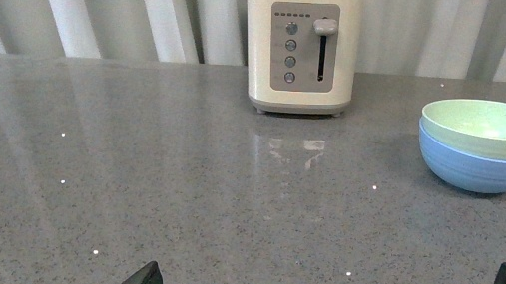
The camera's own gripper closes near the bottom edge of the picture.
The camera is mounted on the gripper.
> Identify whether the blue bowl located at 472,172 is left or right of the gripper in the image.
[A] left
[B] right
B
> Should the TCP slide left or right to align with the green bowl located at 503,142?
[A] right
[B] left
A
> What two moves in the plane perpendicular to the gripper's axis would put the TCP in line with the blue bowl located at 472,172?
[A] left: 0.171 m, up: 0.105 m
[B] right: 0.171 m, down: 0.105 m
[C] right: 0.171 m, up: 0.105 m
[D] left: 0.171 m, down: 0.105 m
B
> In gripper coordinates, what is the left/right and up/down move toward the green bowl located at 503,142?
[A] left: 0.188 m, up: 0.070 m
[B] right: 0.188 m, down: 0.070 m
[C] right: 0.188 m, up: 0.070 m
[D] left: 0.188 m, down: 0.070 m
B
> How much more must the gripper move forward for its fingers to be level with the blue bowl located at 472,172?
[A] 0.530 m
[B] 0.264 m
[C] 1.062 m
B
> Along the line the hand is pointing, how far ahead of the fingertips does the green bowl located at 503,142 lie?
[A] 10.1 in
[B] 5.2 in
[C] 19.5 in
A
